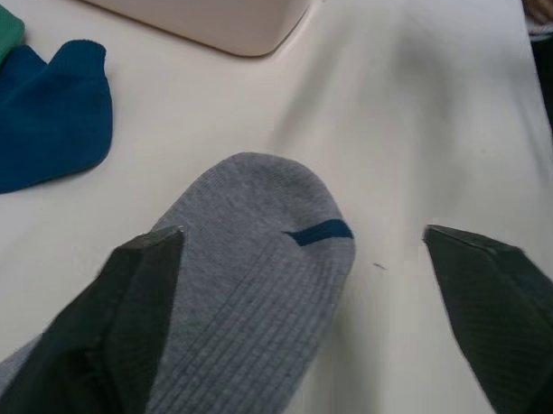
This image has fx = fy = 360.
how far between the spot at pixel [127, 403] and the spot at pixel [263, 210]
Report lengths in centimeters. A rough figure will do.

around 10 centimeters

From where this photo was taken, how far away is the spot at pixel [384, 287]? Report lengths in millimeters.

around 151 millimeters

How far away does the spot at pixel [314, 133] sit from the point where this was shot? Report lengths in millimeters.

around 213 millimeters

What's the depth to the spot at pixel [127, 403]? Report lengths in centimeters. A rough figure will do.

around 6 centimeters

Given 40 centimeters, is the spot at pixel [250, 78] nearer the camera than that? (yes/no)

yes

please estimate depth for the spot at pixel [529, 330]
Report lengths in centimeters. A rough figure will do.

around 6 centimeters

